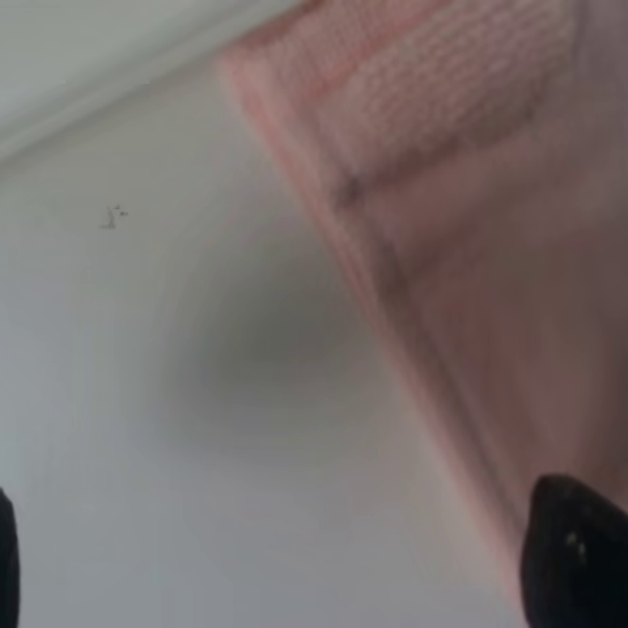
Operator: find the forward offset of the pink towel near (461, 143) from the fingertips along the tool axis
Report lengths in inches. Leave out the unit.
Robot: 1.6
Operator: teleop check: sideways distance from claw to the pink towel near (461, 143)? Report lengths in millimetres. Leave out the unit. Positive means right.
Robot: 36
